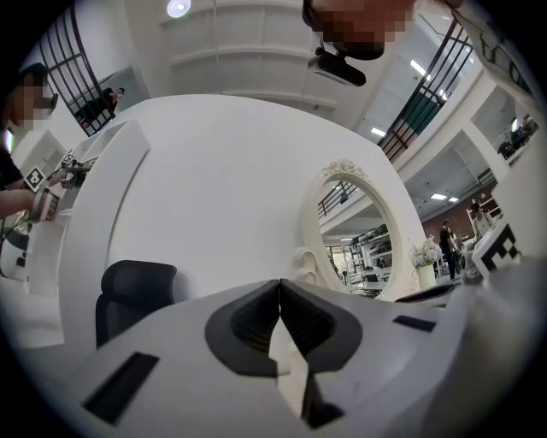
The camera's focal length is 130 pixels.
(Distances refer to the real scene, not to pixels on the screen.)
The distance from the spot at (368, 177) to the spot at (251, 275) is 72 centimeters.
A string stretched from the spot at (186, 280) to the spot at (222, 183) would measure 43 centimeters.
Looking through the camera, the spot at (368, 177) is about 58 centimeters away.
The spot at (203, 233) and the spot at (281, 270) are 33 centimeters apart.
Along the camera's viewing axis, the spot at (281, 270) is 44 centimeters out.
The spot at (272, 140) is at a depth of 72 centimeters.
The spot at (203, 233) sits 46 centimeters from the camera.
